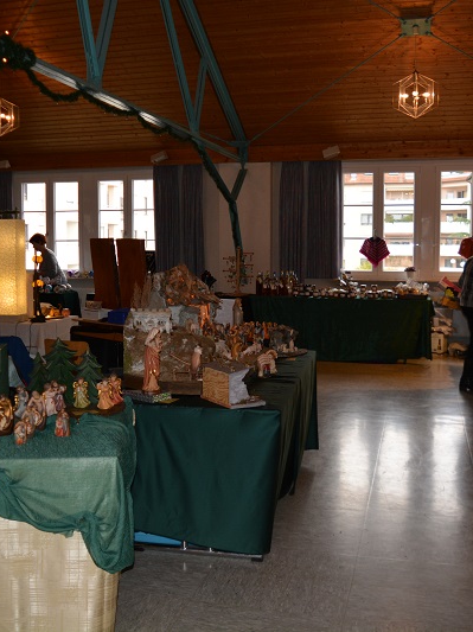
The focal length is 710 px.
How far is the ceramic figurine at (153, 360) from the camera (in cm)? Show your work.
Opposite edges: (154, 327), (151, 394)
Real span ~ 32.3 cm
Span in pixels = sqrt((154 - 151)**2 + (394 - 327)**2) = 67 px
Depth = focal length * real span / span in pixels = 710 * 32.3 / 67 = 342.3 cm
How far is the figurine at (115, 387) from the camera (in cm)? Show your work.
Opposite edges: (113, 374), (119, 404)
Real span ~ 13.9 cm
Span in pixels = sqrt((119 - 113)**2 + (404 - 374)**2) = 31 px
Depth = focal length * real span / span in pixels = 710 * 13.9 / 31 = 318.4 cm
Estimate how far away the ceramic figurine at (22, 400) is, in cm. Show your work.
Opposite edges: (20, 385), (20, 418)
Real span ~ 14.2 cm
Span in pixels = 418 - 385 = 33 px
Depth = focal length * real span / span in pixels = 710 * 14.2 / 33 = 305.5 cm
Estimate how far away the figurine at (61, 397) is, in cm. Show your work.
Opposite edges: (59, 383), (59, 413)
Real span ~ 13.2 cm
Span in pixels = 413 - 383 = 30 px
Depth = focal length * real span / span in pixels = 710 * 13.2 / 30 = 312.4 cm
